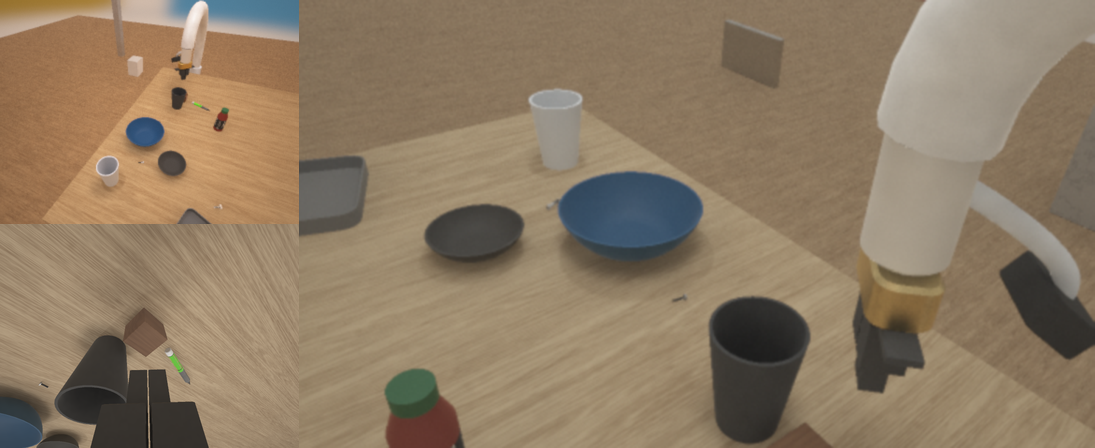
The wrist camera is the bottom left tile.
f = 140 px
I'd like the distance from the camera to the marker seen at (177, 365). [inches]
10.1
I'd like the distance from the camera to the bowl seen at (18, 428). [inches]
13.3
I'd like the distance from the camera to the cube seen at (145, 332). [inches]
7.0
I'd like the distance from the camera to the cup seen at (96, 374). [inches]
5.9
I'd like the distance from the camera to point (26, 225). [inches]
5.7
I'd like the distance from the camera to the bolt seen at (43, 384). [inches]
10.9
